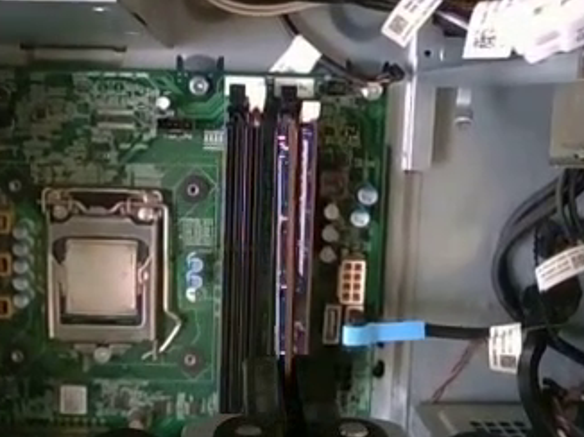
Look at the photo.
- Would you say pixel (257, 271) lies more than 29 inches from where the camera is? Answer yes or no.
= no
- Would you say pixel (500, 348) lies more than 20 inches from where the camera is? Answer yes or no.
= no
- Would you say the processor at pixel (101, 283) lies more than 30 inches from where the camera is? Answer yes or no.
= no
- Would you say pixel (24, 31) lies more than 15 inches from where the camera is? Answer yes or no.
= no
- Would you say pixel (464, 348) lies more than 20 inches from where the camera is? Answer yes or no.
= no
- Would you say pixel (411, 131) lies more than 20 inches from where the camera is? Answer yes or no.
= no
